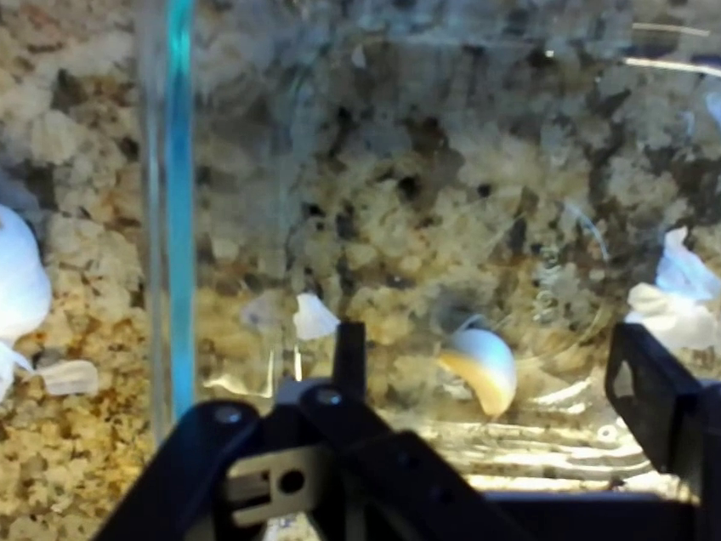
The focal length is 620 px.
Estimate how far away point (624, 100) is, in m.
0.16
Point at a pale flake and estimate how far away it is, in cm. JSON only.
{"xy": [314, 317], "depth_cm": 17.7}
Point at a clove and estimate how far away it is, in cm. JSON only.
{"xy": [490, 354], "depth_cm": 17.5}
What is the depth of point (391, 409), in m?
0.19
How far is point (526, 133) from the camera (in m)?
0.16
